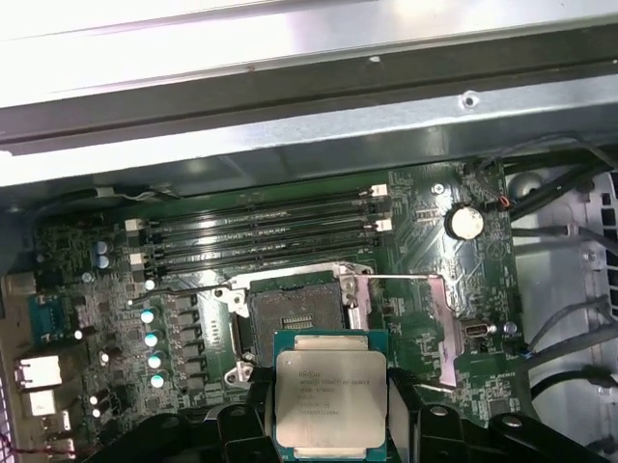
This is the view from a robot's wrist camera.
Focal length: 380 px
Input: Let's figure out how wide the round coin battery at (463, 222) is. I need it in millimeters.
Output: Approximately 24 millimeters
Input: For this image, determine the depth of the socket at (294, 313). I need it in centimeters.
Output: Approximately 24.4 centimeters
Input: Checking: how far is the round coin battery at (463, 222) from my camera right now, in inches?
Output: Approximately 9.4 inches
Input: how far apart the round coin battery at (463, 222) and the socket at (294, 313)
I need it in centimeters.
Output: Approximately 12.1 centimeters
